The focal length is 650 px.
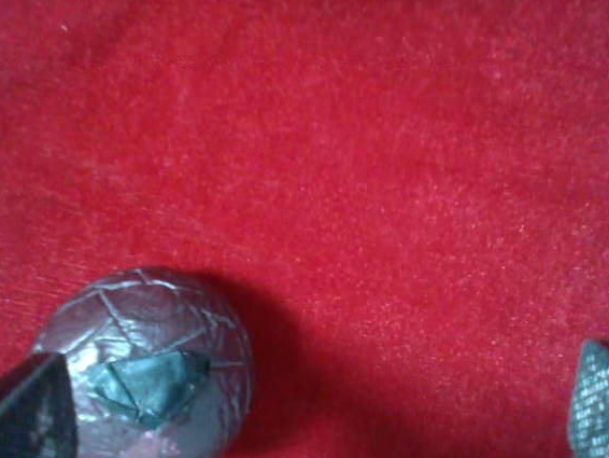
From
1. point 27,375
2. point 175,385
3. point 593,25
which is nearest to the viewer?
point 27,375

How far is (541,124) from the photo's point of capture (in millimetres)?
191

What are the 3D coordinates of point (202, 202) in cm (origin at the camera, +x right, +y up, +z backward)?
(-3.1, 0.8, -19.9)

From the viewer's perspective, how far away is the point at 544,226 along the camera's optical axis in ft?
0.642

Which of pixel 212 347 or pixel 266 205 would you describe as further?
pixel 266 205

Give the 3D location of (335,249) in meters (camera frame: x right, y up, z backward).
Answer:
(0.009, -0.006, -0.200)

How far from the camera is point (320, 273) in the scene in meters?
0.201

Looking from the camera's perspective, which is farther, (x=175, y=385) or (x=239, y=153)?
(x=239, y=153)

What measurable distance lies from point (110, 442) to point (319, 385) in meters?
0.073

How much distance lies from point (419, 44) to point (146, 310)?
0.107 meters

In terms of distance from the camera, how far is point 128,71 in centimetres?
19.4

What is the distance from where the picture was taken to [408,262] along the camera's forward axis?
199 mm

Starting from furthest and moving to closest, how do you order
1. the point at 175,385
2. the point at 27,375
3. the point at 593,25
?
the point at 593,25 > the point at 175,385 > the point at 27,375

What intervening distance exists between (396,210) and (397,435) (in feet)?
0.237

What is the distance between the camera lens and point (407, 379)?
8.06 inches

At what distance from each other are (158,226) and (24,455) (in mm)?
107

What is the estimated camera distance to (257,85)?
0.193 meters

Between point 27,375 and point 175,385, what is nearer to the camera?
point 27,375

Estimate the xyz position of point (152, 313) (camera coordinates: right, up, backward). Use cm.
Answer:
(-3.8, -2.1, -16.0)

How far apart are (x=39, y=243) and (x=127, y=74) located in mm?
59

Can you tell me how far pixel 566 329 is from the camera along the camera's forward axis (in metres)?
0.200

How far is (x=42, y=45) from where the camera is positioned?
0.194m

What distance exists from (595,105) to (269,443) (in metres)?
0.143
